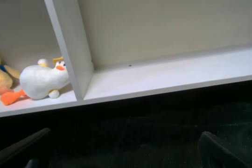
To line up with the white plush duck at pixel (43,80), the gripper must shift left.
